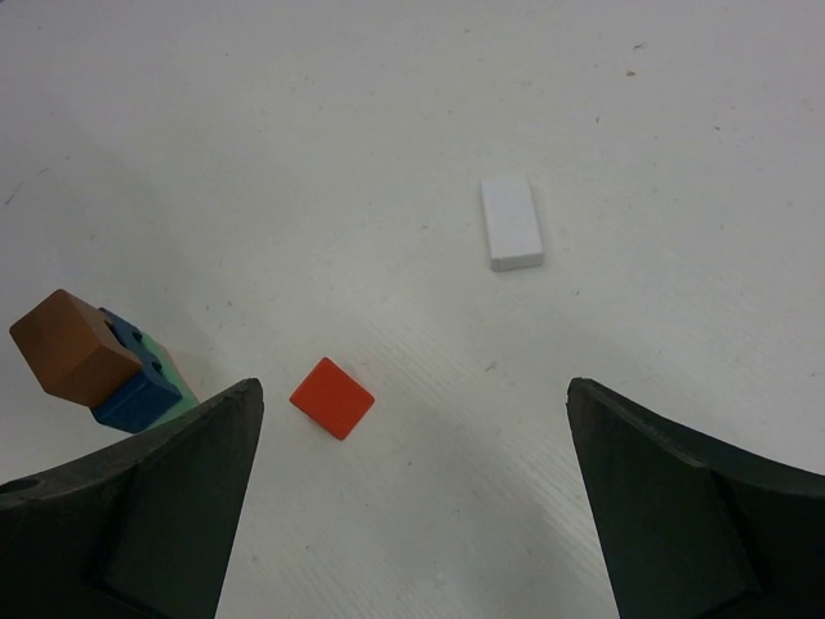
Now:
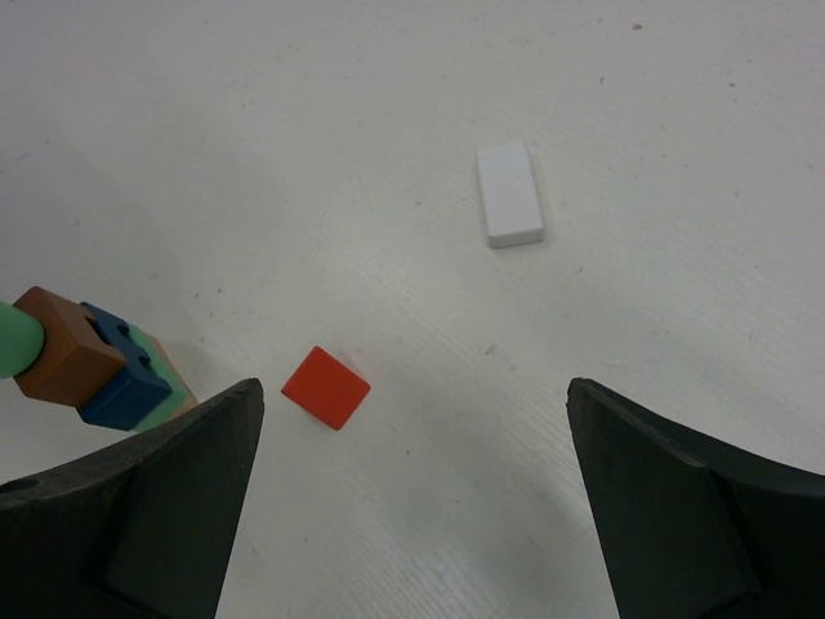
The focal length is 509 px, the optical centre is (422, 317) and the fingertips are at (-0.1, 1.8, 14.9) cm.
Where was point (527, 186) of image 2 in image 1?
[529, 214]
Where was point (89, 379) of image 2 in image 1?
[106, 381]
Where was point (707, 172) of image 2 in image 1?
[695, 206]
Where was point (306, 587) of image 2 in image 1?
[306, 594]
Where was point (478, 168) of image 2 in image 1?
[482, 196]
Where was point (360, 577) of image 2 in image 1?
[360, 585]
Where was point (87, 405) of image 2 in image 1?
[101, 406]
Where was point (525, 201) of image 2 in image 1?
[526, 228]
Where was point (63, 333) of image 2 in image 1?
[86, 333]
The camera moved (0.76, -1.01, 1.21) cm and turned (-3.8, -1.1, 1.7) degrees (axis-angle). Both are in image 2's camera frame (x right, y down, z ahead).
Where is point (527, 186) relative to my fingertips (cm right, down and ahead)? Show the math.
In image 1: (529, 214)
Lens distortion: small
Without the rotation = (529, 214) rotated by (3.8, 1.1, -1.7) degrees = (537, 174)
Parallax in y = 174 - 186 = -12 px
Pixels from centre = 174 - 317 = -143 px
Depth = (focal length · move down - pixels from centre · move ahead) / parallax = (509 · (-1.01) - (-143) · 1.21) / (-12) = (-514.09 - (-173.03)) / (-12) = -341.06 / (-12) = 28.4 cm
Right of the camera = (x - centre x) · depth / focal length = (527 - 422) · 28.4 / 509 = 5.9 cm
Down from the camera = (y - centre y) · depth / focal length = (186 - 317) · 28.4 / 509 = -7.3 cm
From the fingertips = (right, down, depth) - fingertips = (5.9, -7.3, 28.4) - (-0.1, 1.8, 14.9) = (6.0, -9.1, 13.5) cm
Is that point where the fingertips would close? no
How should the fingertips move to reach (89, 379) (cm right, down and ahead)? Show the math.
In image 1: (106, 381)
Lens distortion: small
Without the rotation = (106, 381) rotated by (3.8, 1.1, -1.7) degrees = (123, 355)
Parallax in x = 123 - 89 = 34 px
Pixels from centre = 123 - 422 = -299 px
Depth = (focal length · move right - pixels from centre · move ahead) / parallax = (509 · 0.76 - (-299) · 1.21) / 34 = (386.84 - (-361.79)) / 34 = 748.63 / 34 = 22.0 cm
Right of the camera ≈ -14.6 cm
Down from the camera ≈ 2.7 cm
From the fingertips = (right, down, depth) - fingertips = (-14.6, 2.7, 22.0) - (-0.1, 1.8, 14.9) = (-14.5, 0.9, 7.1) cm
Is that point where the fingertips would close? no
